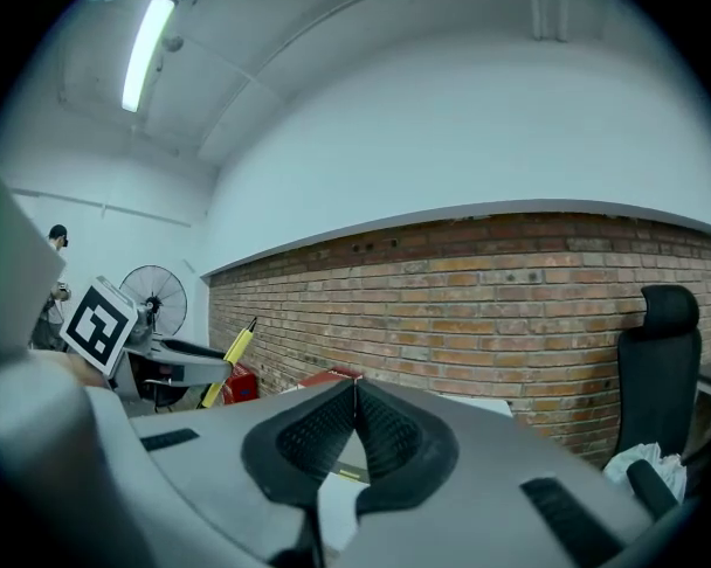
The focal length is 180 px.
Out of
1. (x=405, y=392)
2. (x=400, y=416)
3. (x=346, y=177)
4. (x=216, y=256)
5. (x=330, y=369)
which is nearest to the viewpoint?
(x=400, y=416)

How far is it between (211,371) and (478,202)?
71.7 cm

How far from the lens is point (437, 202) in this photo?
52.0cm

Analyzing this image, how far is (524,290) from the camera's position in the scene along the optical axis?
0.464 meters

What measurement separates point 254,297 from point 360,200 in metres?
1.092

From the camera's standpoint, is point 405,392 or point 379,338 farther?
point 379,338

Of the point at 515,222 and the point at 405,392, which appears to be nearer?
the point at 405,392

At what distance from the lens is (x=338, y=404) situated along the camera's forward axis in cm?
8.7

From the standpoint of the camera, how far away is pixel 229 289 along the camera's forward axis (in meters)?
1.548

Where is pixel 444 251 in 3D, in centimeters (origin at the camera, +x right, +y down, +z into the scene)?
(34.1, -12.4, 62.5)

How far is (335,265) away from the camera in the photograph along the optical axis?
88.6 centimetres

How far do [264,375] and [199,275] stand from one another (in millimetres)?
1740

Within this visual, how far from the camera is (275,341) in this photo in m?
1.083

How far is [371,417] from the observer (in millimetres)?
84

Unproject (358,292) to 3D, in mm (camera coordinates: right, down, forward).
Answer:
(13, 40, 802)

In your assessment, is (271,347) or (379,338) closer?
(379,338)

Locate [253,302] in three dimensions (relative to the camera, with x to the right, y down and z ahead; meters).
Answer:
(-0.799, 0.140, 1.271)

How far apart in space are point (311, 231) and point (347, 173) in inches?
12.43

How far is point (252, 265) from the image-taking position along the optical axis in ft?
4.378

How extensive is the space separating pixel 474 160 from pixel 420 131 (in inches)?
10.32

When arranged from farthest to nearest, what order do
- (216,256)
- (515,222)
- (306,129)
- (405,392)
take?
(216,256) > (306,129) > (515,222) > (405,392)

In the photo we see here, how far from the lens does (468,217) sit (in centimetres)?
58.4

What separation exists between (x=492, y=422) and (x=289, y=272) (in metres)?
1.125
